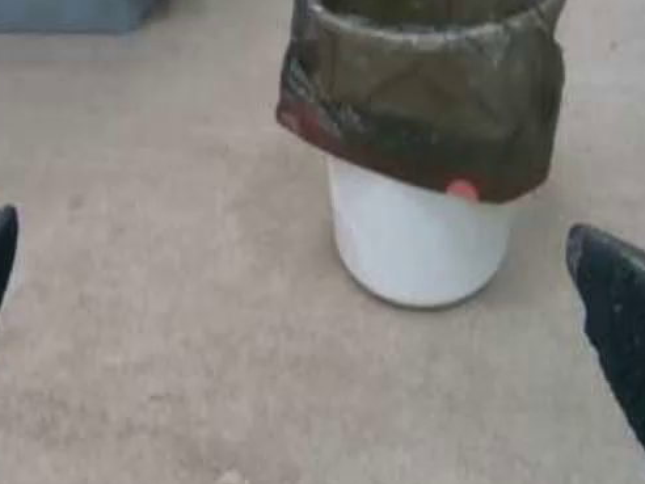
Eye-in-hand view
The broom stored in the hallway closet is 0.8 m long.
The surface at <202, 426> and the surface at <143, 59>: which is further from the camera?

The surface at <143, 59> is the more distant one.

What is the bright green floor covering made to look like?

The floor isn't bright green; it is a plain beige or greyish-tan surface.

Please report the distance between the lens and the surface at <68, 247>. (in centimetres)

It's 81.8 cm away.

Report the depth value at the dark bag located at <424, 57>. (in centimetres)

Maybe 56.1 cm.

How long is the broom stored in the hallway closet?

The broom is 0.8 m long.

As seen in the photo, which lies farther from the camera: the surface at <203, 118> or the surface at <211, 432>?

The surface at <203, 118> is further away.

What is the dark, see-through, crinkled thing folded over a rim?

It is a plastic bag used as a bin liner.

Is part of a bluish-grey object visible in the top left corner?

Yes, it is.

